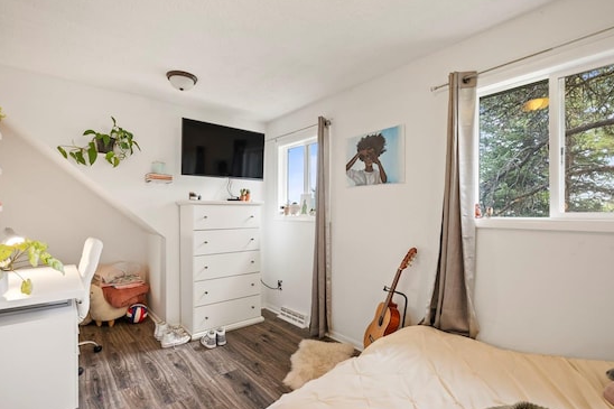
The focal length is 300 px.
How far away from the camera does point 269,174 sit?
382 cm

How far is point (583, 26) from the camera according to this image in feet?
5.18

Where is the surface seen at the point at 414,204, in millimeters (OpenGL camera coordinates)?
(810, 0, -2288)

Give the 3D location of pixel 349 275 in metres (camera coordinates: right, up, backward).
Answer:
(0.39, -0.65, -2.77)

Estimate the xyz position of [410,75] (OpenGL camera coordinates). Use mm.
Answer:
(795, 993, -2318)

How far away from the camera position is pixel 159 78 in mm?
2566

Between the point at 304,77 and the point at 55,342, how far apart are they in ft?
8.40

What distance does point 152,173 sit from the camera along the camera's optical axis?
2.98m

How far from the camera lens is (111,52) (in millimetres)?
2125

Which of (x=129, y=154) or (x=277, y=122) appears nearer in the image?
(x=129, y=154)

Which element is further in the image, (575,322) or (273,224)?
(273,224)

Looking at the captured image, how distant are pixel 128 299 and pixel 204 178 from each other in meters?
1.53

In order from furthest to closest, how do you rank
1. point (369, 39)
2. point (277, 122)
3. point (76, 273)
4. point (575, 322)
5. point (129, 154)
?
1. point (277, 122)
2. point (129, 154)
3. point (76, 273)
4. point (369, 39)
5. point (575, 322)

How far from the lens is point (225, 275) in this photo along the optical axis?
307 cm

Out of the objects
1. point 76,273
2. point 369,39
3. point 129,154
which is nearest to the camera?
point 369,39

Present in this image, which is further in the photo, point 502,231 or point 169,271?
point 169,271

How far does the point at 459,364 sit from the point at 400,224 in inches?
41.4

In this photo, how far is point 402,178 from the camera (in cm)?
236

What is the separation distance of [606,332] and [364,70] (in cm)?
221

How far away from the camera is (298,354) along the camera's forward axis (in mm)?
2514

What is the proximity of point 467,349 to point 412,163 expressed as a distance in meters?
1.28

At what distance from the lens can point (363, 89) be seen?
2.67 m

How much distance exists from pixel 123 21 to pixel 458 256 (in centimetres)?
254
